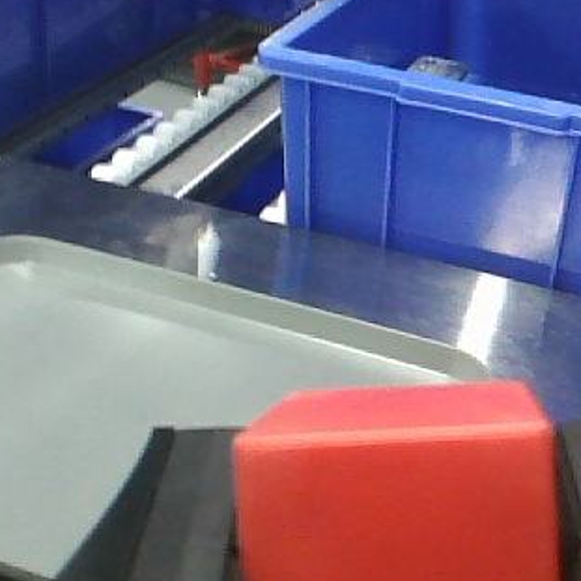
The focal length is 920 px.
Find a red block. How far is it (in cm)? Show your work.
Position in the image: (402, 553)
Edges: (241, 563), (560, 548)
Apparent size = √((560 − 241)² + (563 − 548)²) = 319 px
Physical size ≈ 3.3 cm
Distance from the camera = focal length × physical size / apparent size = 920 × 3.3 / 319 = 9.5 cm
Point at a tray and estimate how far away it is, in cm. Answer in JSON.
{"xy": [49, 385], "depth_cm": 53.0}
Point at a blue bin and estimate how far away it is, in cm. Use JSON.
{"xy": [514, 103], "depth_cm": 65.4}
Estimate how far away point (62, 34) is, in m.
0.938
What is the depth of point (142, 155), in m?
0.904
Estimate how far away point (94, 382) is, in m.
0.536
